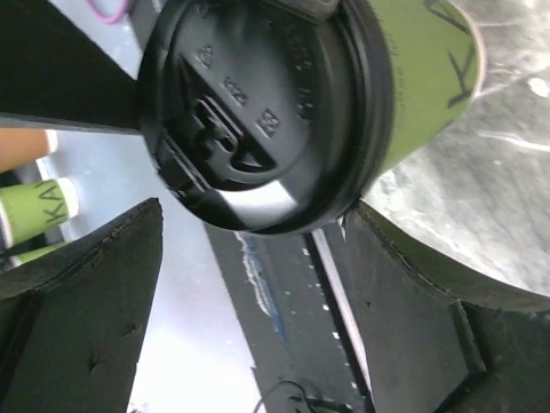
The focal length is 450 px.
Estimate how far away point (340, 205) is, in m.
0.121
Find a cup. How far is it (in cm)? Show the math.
Pixel: (10, 215)
Edge pixels: (20, 185), (31, 237)
Size in the image = √((31 - 20)² + (237 - 185)²) = 53 px
True size ≈ 7.4 cm
Distance from the camera = focal length · true size / size in the image = 450 · 7.4 / 53 = 62.8 cm
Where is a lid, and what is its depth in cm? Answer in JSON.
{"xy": [264, 121], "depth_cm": 12.3}
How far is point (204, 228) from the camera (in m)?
0.402
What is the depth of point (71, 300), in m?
0.082
